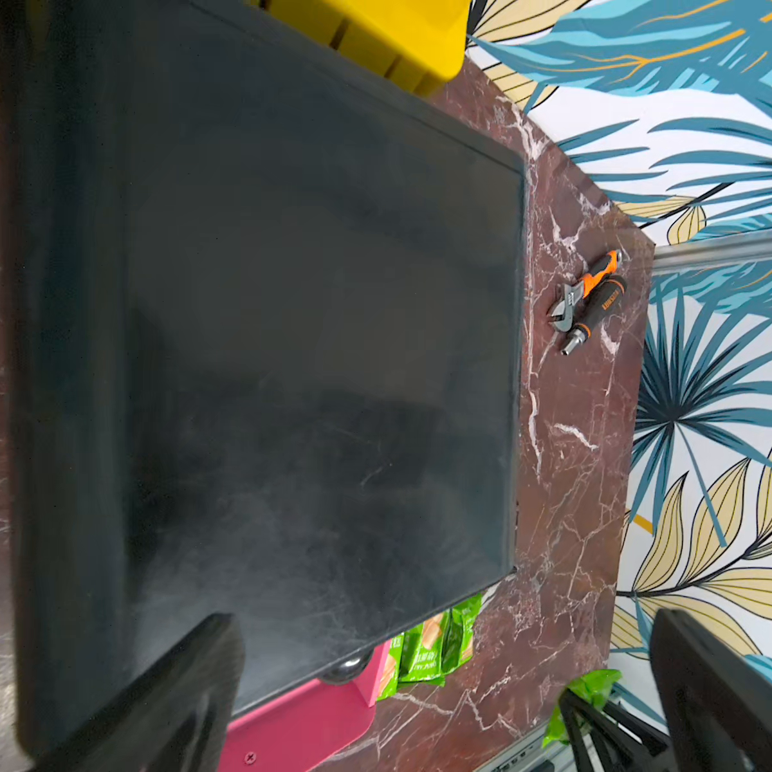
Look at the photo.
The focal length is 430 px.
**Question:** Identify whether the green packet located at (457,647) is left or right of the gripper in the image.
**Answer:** Right

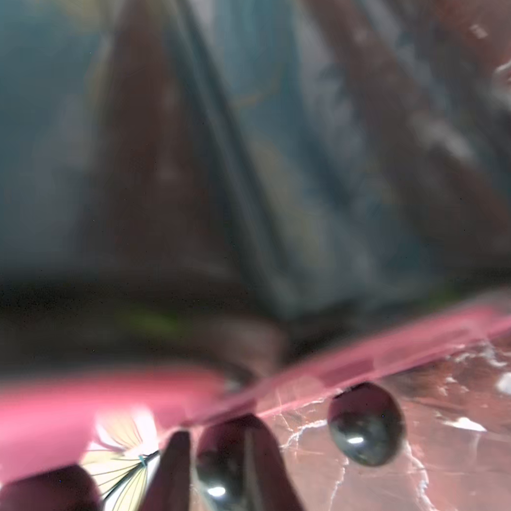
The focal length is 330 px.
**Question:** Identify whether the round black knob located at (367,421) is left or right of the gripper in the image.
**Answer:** Right

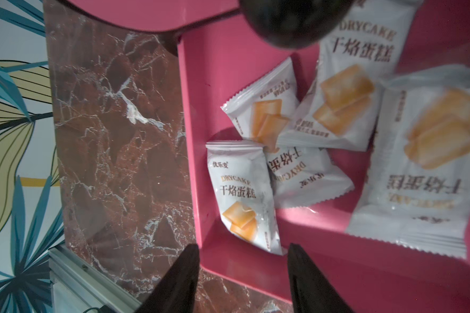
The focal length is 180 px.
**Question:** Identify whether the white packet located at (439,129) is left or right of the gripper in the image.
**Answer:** Right

